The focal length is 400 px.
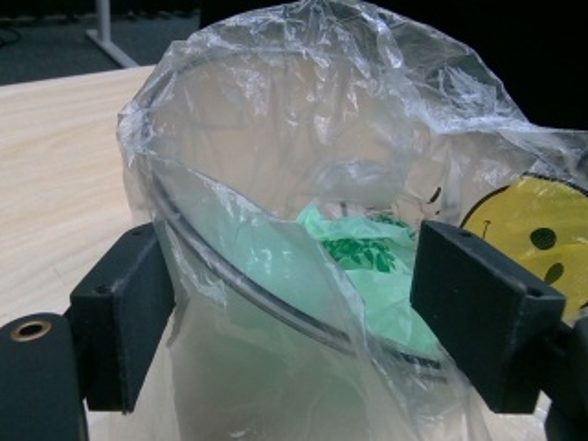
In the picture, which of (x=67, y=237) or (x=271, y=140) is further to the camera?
(x=67, y=237)

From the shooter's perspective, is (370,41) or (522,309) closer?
(522,309)

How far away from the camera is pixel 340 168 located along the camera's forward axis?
201 mm

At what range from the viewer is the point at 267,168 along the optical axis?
19.3 centimetres

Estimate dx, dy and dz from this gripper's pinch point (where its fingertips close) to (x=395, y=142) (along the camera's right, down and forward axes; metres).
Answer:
(0.049, -0.045, 0.081)

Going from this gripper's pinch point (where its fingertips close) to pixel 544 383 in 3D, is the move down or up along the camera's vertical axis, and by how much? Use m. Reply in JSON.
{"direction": "down", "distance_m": 0.021}

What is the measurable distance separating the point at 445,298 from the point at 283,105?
120mm

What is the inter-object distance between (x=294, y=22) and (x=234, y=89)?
3.9 cm

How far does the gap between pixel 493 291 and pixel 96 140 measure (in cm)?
35.9

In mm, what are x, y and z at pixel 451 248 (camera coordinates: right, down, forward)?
(35, 6, 92)

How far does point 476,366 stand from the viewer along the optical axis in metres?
0.083

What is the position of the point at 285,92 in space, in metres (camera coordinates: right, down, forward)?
(-0.004, -0.058, 0.181)

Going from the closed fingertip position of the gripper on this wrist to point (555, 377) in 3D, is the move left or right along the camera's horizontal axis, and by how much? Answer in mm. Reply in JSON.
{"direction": "right", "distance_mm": 44}

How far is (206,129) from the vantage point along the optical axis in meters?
0.166

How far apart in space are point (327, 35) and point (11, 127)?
0.307m

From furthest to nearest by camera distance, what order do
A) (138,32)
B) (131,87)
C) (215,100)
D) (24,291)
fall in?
(138,32), (131,87), (24,291), (215,100)

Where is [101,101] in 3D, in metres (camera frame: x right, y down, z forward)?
(-0.199, -0.123, 0.397)

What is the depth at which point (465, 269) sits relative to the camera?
87 millimetres

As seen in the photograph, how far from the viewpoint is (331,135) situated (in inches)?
7.63

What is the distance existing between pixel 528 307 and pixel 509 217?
110 millimetres

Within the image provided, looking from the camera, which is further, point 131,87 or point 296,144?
point 131,87

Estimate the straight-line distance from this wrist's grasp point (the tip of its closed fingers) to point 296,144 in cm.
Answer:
9.0

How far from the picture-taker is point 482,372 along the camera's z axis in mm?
82

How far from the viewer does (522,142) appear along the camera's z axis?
175 mm

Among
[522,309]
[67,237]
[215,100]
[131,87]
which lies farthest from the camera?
[131,87]

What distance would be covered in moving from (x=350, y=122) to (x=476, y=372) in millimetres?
134

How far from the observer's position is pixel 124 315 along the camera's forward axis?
2.63 inches
